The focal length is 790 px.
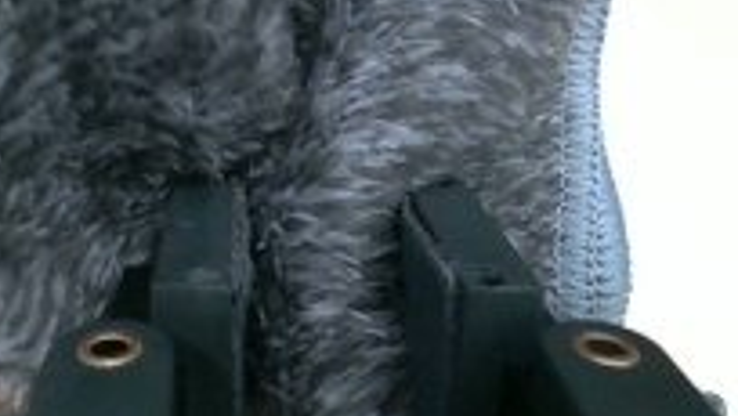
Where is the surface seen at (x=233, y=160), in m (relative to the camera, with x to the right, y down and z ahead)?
(-0.017, -0.006, 0.098)

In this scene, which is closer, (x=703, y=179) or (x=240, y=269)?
(x=240, y=269)

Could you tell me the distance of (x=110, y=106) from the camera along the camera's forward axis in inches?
3.45

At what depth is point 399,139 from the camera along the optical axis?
9.6 centimetres

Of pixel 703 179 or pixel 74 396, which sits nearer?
pixel 74 396

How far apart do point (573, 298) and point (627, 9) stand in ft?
0.56

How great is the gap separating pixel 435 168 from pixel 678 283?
0.16 meters

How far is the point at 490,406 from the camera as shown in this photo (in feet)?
0.27

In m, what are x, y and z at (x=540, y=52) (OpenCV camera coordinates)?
(0.022, -0.021, 0.108)

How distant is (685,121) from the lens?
10.15 inches

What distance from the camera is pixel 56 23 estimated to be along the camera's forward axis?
0.08m

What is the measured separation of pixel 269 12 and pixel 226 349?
0.132ft

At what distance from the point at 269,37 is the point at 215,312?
35mm

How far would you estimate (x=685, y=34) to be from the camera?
0.27m

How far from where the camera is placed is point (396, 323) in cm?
9.4

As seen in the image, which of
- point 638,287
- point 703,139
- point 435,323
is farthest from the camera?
point 703,139

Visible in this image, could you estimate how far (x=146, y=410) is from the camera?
2.42 inches

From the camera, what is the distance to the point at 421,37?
0.320 ft

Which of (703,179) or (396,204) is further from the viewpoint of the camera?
(703,179)

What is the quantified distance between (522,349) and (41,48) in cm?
5.9

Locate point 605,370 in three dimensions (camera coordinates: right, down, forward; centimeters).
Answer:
(2.0, 1.4, 7.2)

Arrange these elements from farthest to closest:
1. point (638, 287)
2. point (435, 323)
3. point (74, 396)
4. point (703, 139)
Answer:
point (703, 139) → point (638, 287) → point (435, 323) → point (74, 396)
